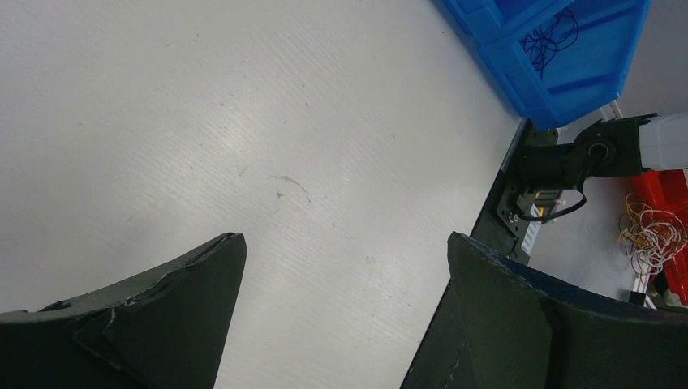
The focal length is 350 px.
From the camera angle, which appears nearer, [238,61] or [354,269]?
[238,61]

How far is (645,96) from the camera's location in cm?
65.2

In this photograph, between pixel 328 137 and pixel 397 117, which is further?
pixel 397 117

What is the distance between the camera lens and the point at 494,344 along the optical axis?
10.1 cm

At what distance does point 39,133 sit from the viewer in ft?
0.716

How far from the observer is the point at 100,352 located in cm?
6.3

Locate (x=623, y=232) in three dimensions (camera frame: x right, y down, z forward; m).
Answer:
(0.550, 0.069, 0.697)

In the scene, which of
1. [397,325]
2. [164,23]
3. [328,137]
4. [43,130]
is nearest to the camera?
[43,130]

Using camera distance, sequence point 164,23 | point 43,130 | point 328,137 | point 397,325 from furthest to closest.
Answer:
point 397,325
point 328,137
point 164,23
point 43,130

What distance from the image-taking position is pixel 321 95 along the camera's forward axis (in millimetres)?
327

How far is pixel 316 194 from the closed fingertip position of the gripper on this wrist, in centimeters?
17.8

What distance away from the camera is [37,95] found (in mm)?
218

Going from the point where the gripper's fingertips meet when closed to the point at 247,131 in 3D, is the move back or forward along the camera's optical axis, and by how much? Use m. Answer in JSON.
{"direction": "forward", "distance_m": 0.140}

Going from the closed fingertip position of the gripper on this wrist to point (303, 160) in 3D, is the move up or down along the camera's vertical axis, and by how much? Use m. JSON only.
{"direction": "up", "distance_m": 0.052}

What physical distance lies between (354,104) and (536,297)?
0.293 meters

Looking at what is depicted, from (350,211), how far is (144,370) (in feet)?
0.892

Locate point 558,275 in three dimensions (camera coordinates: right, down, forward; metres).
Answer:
(0.338, 0.126, 0.564)

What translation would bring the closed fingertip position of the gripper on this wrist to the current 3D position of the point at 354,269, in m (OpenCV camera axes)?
(0.007, 0.052, 0.197)

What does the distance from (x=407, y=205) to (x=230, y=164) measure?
0.192m

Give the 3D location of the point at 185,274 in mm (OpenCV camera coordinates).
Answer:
(-45, 21, 96)

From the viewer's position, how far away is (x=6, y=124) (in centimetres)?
21.0

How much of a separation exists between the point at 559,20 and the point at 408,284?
0.491m

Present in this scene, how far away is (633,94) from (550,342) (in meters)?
0.802

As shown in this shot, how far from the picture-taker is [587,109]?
439 millimetres

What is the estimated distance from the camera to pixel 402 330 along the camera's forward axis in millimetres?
380

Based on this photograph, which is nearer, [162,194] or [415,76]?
[162,194]

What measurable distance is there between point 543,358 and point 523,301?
0.043 ft
